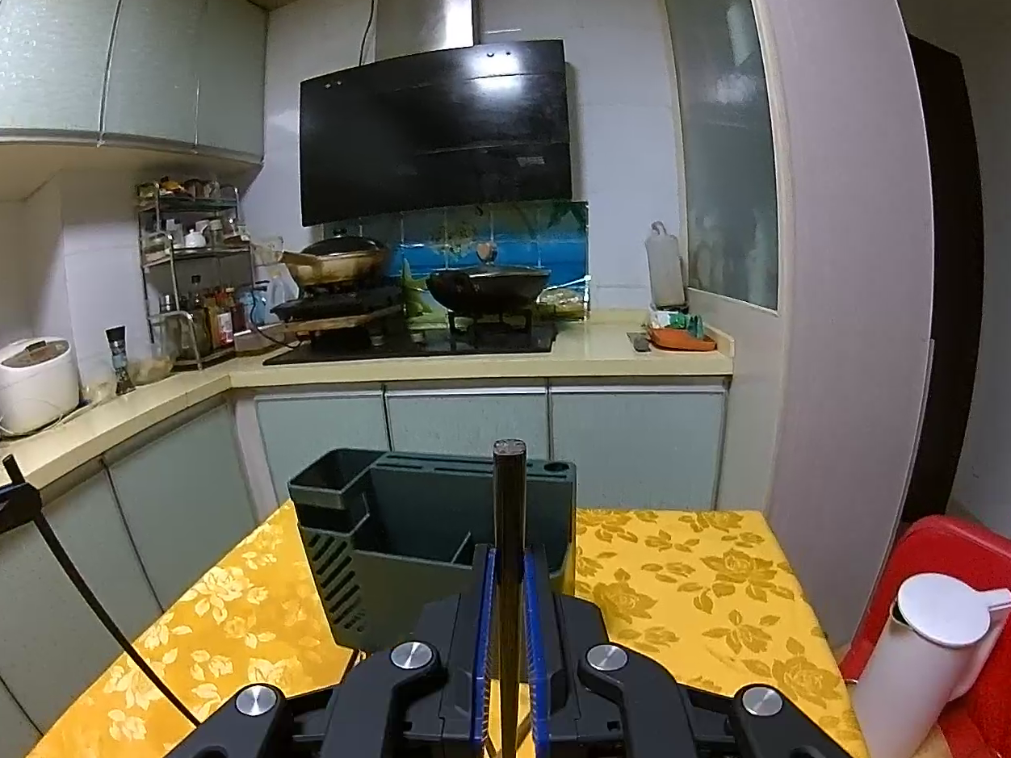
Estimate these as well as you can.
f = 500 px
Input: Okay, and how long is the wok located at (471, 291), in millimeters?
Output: 281
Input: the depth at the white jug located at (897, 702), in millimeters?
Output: 375
